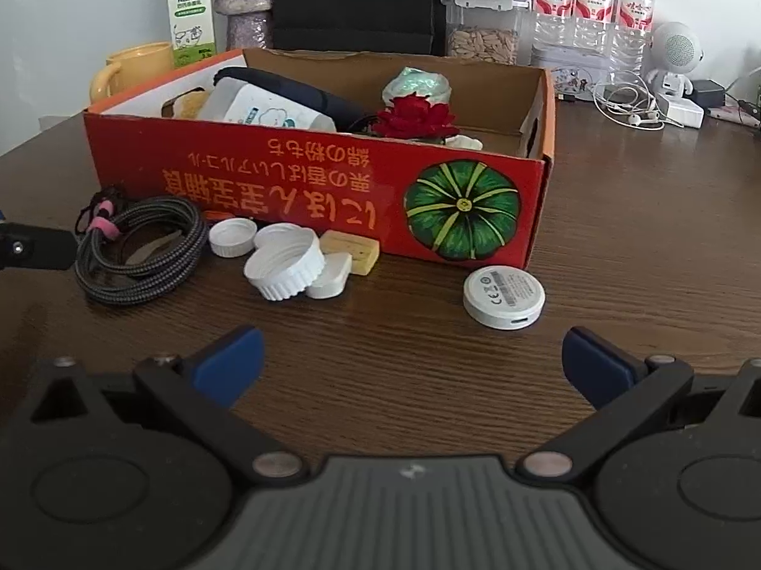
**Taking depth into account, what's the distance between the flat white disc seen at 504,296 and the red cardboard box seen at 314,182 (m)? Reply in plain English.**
0.117 m

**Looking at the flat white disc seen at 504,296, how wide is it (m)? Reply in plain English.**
Around 0.042 m, I'd say.

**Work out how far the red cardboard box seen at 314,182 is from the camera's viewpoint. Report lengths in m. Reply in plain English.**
Its depth is about 0.248 m.

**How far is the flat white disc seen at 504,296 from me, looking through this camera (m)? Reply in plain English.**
0.220 m, roughly.

